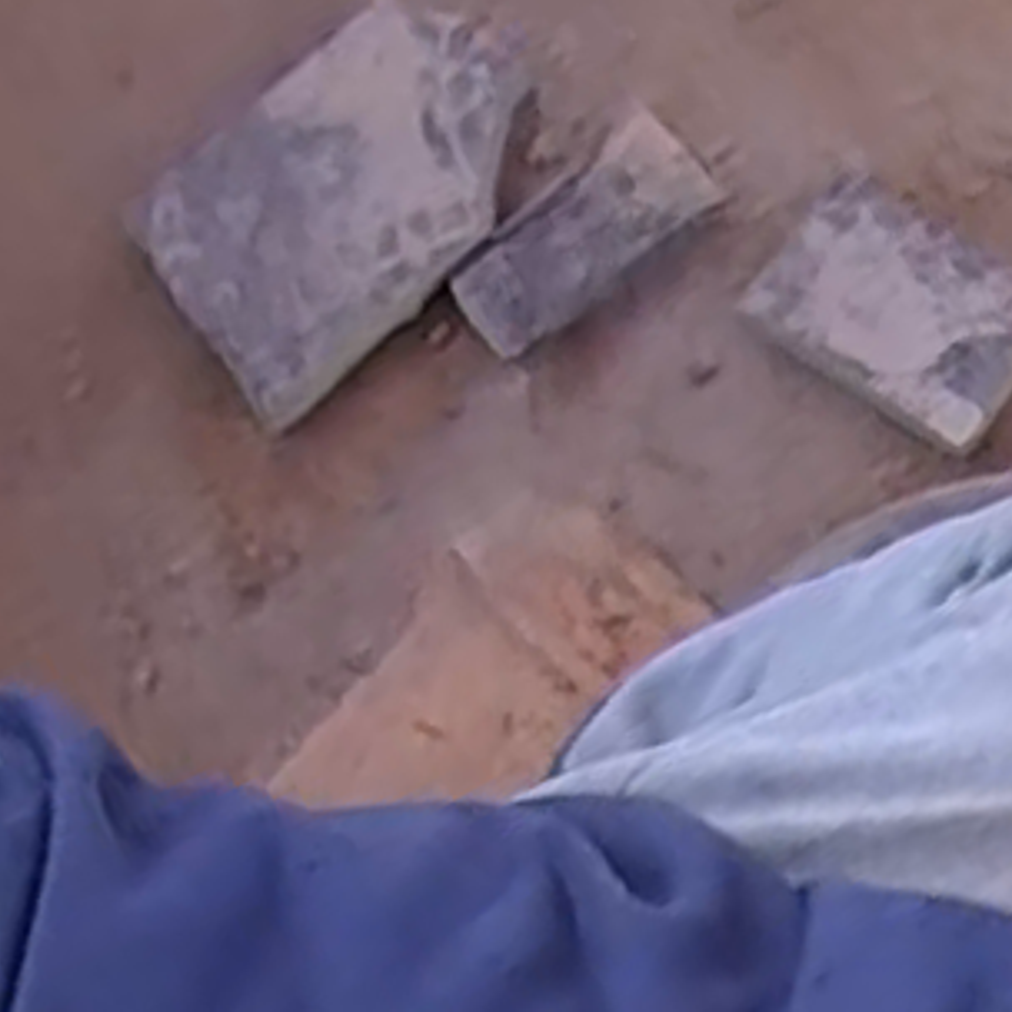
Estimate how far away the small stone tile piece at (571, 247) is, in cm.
87.1
